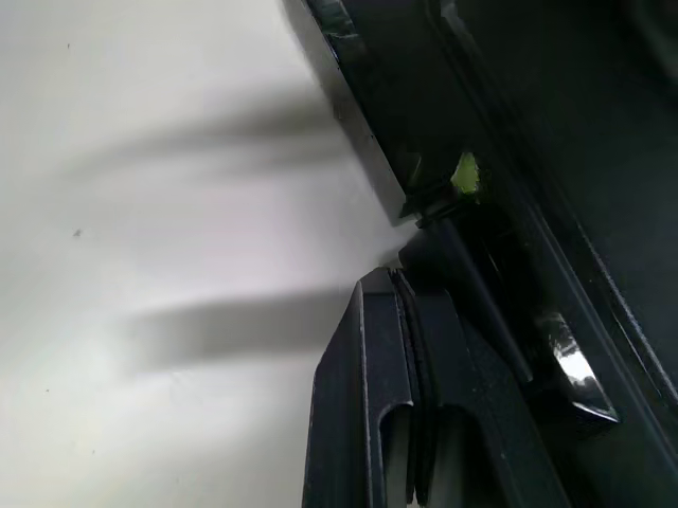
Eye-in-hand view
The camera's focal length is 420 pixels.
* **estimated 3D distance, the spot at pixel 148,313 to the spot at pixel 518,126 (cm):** 8.8
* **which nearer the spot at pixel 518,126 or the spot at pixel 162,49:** spot at pixel 518,126
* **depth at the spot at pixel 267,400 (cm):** 9.7
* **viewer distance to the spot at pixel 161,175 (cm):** 10.2
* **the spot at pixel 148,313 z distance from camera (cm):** 9.8
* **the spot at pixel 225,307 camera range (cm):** 9.9
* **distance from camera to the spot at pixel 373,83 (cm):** 9.2
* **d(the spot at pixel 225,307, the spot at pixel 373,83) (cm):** 6.2
